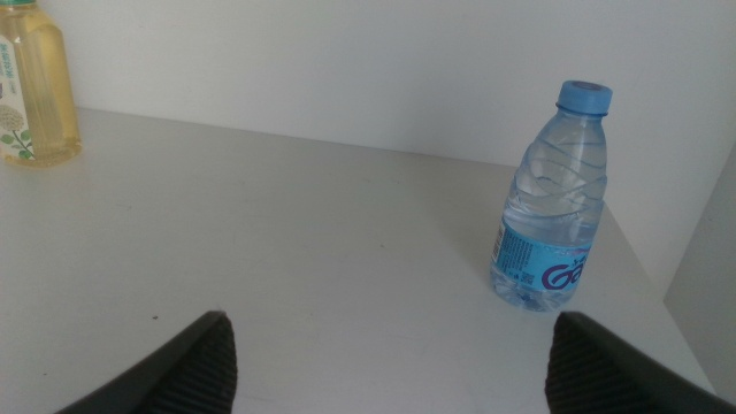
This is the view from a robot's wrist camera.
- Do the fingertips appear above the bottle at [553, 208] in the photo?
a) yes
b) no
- b) no
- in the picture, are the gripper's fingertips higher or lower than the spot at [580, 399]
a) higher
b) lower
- a) higher
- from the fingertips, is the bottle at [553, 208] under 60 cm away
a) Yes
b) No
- a) Yes
